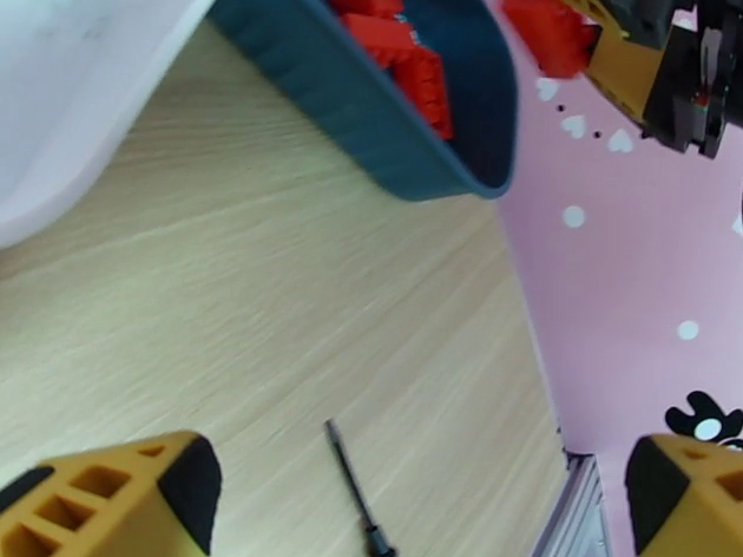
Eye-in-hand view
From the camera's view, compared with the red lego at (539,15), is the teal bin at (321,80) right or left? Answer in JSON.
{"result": "left"}

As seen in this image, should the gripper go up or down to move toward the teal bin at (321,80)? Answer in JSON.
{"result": "up"}

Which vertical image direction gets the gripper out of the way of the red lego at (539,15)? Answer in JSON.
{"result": "down"}

